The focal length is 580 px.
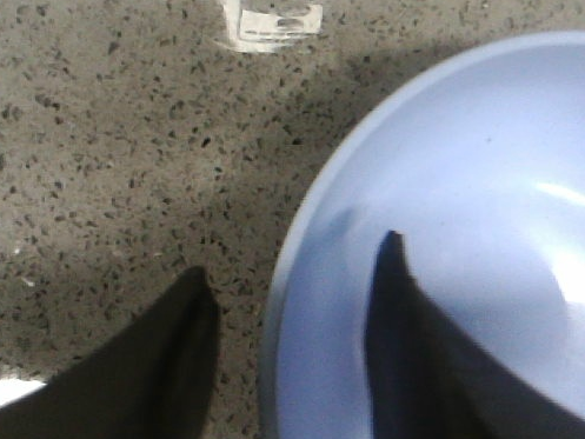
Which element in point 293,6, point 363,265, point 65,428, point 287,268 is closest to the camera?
point 65,428

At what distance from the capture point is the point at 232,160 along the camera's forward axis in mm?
162

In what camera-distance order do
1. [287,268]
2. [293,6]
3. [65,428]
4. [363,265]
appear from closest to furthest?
[65,428], [287,268], [363,265], [293,6]

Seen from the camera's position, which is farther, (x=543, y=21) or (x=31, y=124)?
(x=543, y=21)

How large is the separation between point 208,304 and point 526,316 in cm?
9.9

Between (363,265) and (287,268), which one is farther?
(363,265)

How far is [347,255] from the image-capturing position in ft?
0.46

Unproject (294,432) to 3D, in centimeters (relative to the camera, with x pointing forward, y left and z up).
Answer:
(12.4, -0.1, -4.4)

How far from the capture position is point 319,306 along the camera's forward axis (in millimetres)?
136

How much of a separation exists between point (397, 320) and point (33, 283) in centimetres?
9.8

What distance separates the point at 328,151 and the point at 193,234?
0.04 metres

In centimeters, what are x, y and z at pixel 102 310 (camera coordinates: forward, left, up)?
(15.6, 5.0, -2.4)

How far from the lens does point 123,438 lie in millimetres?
72

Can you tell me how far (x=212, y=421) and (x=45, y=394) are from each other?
0.09 meters

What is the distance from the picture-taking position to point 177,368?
9.4 centimetres

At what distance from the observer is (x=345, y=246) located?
13.9 cm

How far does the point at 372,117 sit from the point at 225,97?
0.07 m

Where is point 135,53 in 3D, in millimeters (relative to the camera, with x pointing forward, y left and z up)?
(160, 44, 46)

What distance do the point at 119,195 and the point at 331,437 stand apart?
82mm

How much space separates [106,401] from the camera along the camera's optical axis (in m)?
0.07

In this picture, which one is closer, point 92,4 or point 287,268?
point 287,268

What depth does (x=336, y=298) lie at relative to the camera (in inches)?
5.55

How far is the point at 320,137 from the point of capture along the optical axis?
166 mm
